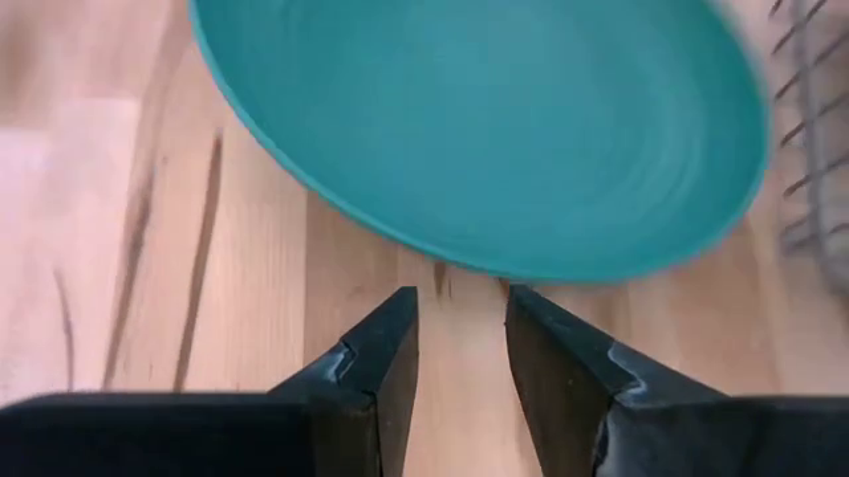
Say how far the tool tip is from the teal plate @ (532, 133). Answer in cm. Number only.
13.0
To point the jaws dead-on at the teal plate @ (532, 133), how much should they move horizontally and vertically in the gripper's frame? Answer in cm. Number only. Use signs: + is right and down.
[4.2, -3.2]
